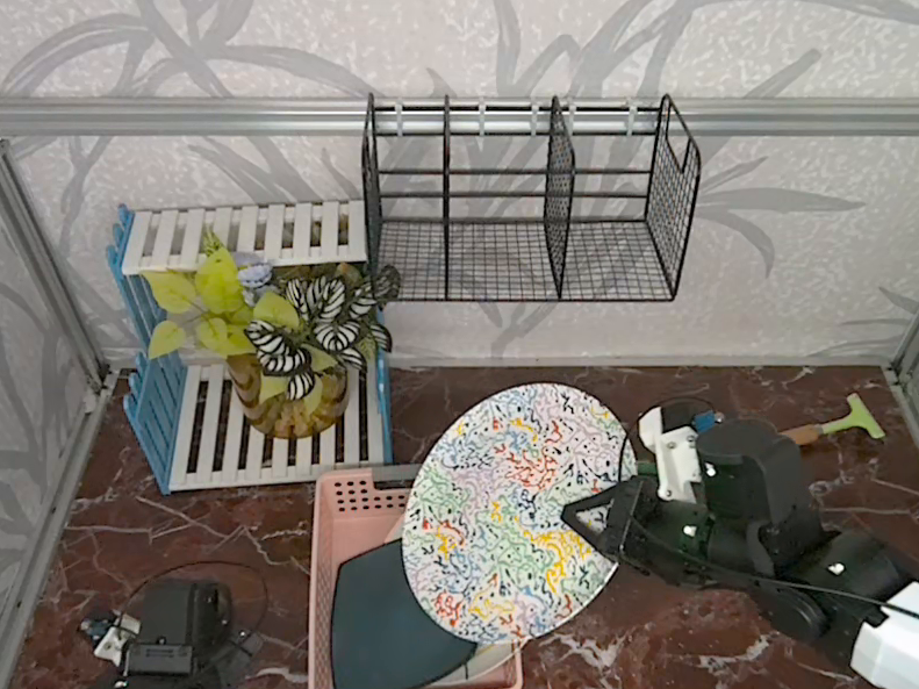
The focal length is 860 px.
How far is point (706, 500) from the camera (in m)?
0.609
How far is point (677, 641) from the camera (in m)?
0.964
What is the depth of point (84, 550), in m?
1.040
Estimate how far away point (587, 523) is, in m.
0.748
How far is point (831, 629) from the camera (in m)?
0.551
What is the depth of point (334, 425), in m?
1.140
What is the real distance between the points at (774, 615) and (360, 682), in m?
0.491
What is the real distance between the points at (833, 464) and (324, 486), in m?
0.663
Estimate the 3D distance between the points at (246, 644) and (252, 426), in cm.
39.3
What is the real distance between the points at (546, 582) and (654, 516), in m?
0.122
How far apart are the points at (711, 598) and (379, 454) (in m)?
0.443
